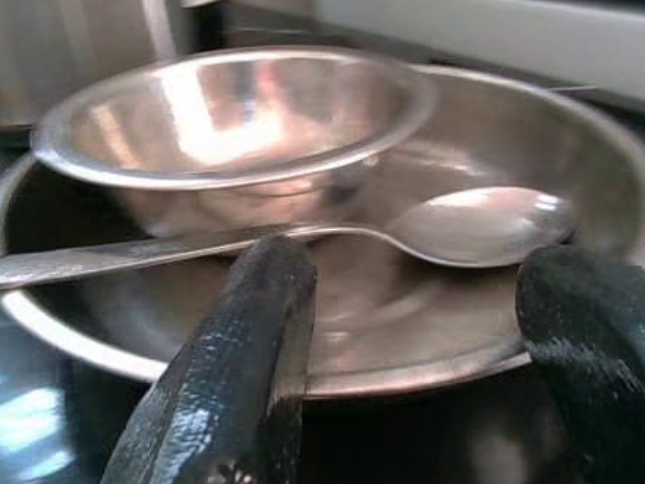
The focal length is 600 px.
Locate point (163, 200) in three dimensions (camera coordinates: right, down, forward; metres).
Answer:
(-0.043, -0.011, 0.156)

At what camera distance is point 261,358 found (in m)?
0.065

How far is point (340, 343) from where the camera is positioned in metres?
0.151

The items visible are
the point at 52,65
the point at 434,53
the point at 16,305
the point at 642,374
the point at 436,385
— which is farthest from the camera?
the point at 434,53

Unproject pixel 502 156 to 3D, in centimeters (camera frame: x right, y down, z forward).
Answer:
(6.4, -3.1, 20.5)

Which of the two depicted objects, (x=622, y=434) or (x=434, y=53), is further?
(x=434, y=53)

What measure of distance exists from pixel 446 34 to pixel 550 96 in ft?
0.855

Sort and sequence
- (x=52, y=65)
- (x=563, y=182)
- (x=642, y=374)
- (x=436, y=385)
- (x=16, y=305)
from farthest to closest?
(x=52, y=65) > (x=563, y=182) > (x=16, y=305) > (x=436, y=385) > (x=642, y=374)

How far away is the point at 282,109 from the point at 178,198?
71 mm

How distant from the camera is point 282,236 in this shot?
0.095 m

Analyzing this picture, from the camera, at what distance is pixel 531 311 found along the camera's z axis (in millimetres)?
93

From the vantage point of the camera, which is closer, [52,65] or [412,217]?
[412,217]

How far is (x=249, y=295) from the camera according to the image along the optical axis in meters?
0.075

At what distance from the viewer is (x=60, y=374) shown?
150 mm

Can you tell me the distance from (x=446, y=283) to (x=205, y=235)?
0.070m

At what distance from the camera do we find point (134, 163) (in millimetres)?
187

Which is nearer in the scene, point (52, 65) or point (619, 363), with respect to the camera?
point (619, 363)

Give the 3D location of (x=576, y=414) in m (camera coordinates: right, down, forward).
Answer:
(0.035, 0.024, 0.079)

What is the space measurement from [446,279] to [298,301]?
0.099 meters

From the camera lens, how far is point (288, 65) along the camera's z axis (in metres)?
0.212

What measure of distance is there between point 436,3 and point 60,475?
0.406 m

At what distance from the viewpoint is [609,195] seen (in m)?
0.165

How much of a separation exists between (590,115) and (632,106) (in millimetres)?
149
